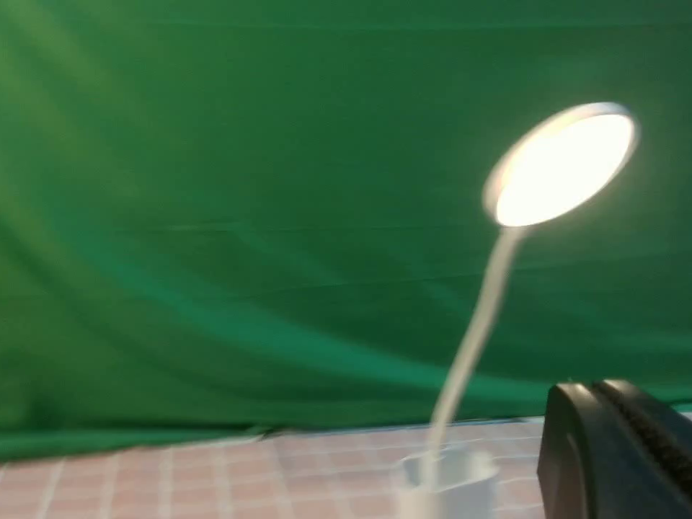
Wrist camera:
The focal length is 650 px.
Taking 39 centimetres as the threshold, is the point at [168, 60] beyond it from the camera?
yep
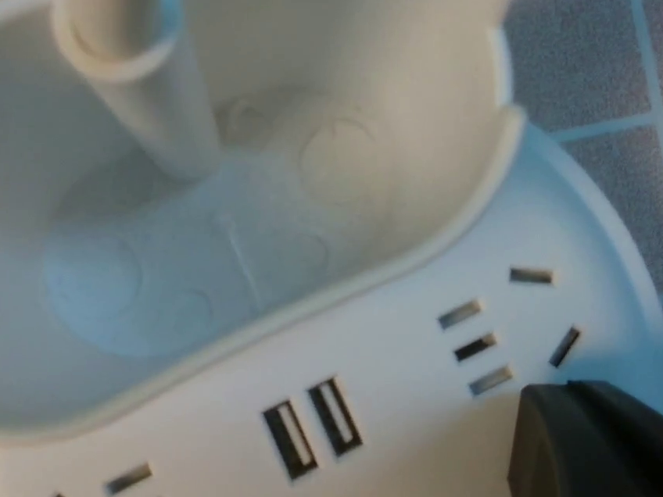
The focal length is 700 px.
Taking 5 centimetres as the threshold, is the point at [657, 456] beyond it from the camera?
yep
